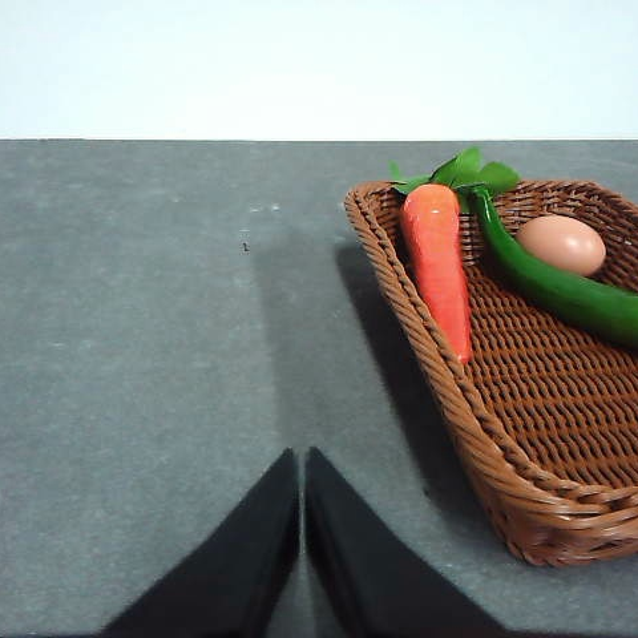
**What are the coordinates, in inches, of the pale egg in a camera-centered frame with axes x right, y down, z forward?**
(6.8, -1.9, 15.8)

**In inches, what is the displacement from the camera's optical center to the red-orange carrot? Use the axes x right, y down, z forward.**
(3.3, -1.3, 14.2)

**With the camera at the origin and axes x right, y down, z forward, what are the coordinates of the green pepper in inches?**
(6.5, -0.5, 14.2)

